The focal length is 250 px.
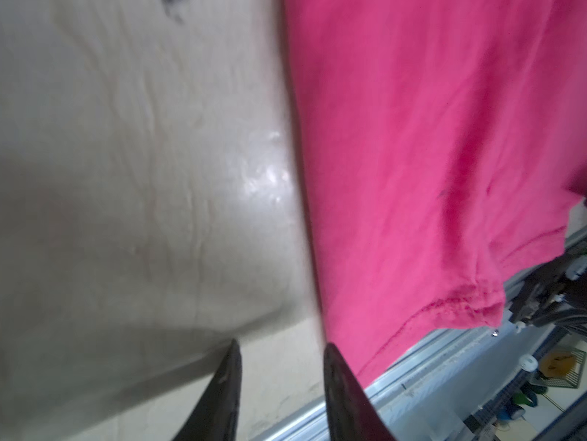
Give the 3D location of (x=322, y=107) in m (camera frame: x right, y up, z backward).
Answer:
(0.007, 0.027, -0.063)

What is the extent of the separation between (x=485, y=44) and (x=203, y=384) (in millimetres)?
151

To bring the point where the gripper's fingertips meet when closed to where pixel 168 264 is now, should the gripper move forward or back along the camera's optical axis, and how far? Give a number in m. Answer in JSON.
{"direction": "back", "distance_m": 0.028}

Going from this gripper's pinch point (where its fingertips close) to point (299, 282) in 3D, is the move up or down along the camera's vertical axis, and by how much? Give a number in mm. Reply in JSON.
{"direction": "up", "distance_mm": 26}

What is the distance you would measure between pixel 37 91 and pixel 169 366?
82 mm

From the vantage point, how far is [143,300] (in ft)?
0.227

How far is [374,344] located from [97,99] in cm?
15.6

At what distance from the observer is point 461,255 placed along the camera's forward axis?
0.131 m

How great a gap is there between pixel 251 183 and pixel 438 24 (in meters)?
0.065

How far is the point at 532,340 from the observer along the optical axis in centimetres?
50.3

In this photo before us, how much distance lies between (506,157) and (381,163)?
0.084 metres

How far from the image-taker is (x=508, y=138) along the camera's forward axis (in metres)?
0.114

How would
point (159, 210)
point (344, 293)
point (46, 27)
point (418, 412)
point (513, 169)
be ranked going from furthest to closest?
point (418, 412) > point (513, 169) > point (344, 293) > point (159, 210) > point (46, 27)

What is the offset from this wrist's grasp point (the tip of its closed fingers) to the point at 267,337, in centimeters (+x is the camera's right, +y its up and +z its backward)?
(-0.6, 0.3, -0.9)

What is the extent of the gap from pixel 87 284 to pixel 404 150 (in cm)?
9.9

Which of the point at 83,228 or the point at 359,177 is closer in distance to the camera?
the point at 83,228

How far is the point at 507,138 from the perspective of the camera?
0.114 m

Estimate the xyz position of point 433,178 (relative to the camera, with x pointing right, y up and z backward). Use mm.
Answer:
(55, 16, -100)

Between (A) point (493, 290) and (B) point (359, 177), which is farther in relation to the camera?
(A) point (493, 290)

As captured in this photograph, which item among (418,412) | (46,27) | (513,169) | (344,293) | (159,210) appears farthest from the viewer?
(418,412)

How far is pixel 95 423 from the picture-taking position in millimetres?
83

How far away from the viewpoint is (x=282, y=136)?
0.215 ft

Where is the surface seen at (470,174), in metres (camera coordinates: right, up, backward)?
(0.073, 0.018, -0.104)

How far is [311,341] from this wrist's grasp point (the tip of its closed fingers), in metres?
0.030

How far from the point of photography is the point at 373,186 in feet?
0.271

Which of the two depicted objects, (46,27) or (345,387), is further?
(345,387)

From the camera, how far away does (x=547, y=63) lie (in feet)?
0.328
